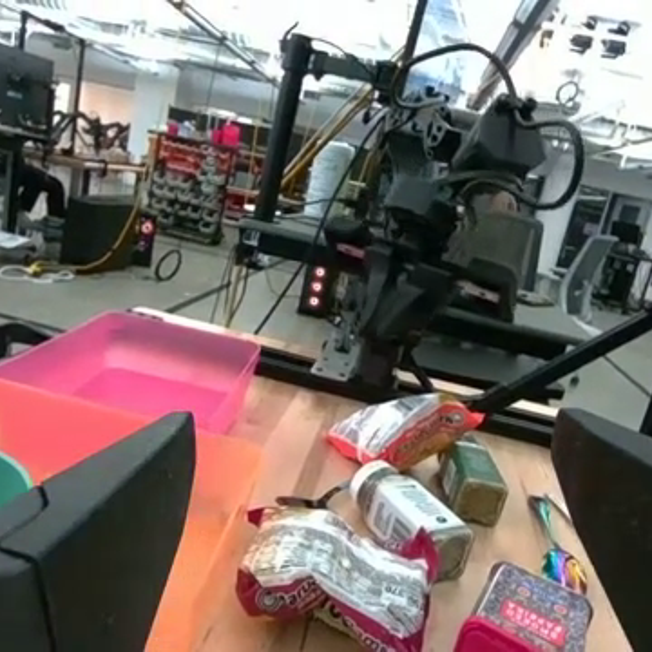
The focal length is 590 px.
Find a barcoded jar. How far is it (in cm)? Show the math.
Position in the image: (401, 508)
Edges: (356, 476), (464, 567)
Span in pixels = √((464 − 356)² + (567 − 476)²) = 141 px
Real span ≈ 11.1 cm
Distance = focal length × real span / span in pixels = 590 × 11.1 / 141 = 46.4 cm
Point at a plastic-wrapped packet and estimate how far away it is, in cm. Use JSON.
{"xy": [312, 569], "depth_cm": 33.8}
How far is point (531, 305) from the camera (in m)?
1.510
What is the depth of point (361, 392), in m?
0.779
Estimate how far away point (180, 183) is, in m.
5.434
